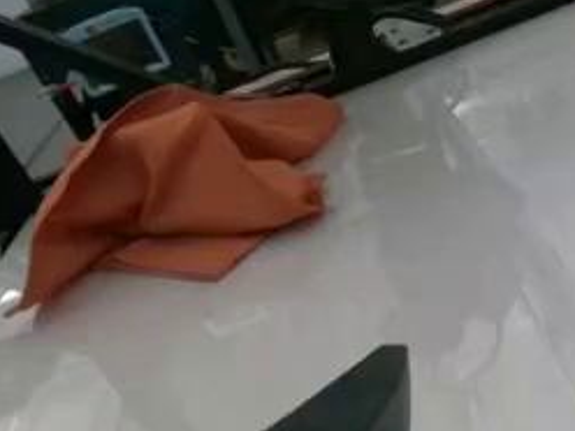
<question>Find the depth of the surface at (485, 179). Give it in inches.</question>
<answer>19.4</answer>
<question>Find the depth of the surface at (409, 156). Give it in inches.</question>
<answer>22.7</answer>
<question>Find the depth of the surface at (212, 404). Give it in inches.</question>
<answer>15.7</answer>
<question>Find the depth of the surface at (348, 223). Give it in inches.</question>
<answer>20.4</answer>
